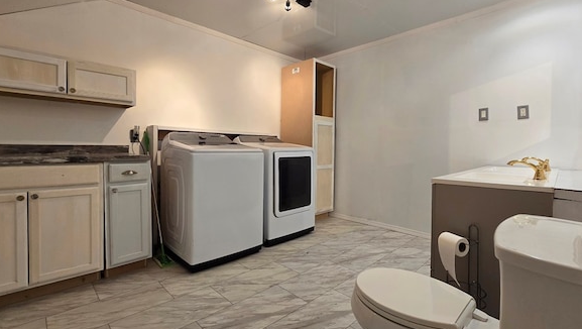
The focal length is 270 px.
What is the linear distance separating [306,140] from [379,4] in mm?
1720

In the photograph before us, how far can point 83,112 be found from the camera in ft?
7.65

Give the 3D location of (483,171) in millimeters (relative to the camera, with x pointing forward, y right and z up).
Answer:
(2179, 1515, -51)

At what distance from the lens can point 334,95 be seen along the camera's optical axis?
3.93 m

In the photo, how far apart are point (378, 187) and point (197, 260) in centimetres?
237

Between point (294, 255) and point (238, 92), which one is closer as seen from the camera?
point (294, 255)

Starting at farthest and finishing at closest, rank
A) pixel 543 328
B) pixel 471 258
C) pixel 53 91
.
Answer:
pixel 53 91 > pixel 471 258 > pixel 543 328

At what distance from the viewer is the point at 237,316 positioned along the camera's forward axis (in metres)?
1.65

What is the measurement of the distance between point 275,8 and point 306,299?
260cm

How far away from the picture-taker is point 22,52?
73.3 inches

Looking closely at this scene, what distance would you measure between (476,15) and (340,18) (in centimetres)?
133

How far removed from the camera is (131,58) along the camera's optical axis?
2.59 metres

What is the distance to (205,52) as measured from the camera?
10.2 ft

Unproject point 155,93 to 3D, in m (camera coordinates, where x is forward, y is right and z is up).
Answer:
(2.75, -1.37, 0.72)

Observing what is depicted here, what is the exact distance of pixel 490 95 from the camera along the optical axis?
2.68 m

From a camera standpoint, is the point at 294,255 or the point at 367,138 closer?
the point at 294,255

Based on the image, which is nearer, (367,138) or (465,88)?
(465,88)

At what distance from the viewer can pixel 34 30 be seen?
211cm

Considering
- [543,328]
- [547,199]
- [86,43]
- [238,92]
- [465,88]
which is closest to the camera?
[543,328]

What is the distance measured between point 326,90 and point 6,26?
3.31m

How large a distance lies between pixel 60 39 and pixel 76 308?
2.06 metres

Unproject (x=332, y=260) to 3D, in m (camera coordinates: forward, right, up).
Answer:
(2.49, 0.37, -0.87)

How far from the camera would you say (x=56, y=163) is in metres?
1.82
